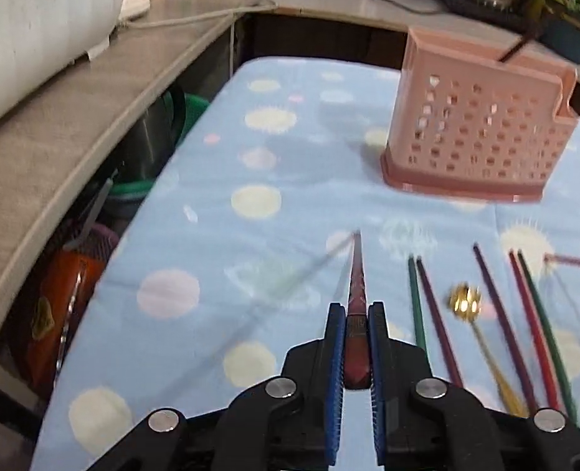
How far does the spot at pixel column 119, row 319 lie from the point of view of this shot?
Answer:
Approximately 0.255 m.
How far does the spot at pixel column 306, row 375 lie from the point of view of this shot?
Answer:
Approximately 0.085 m.
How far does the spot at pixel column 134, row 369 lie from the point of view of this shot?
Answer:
Approximately 0.231 m.
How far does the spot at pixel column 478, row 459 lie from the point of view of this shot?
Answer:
Approximately 0.050 m.
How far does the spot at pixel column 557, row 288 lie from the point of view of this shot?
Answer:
Approximately 0.276 m.
